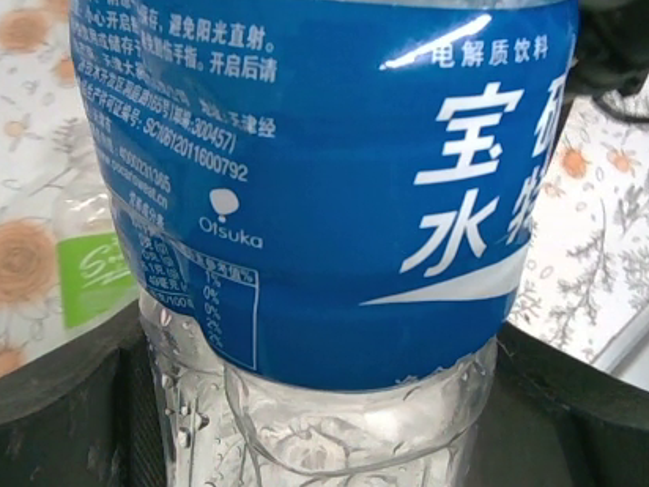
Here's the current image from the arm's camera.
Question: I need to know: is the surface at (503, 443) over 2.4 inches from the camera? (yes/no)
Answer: Yes.

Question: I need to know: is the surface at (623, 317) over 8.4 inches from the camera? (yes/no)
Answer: Yes.

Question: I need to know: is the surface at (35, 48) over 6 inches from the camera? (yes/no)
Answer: Yes.

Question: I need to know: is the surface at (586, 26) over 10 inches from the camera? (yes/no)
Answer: No.

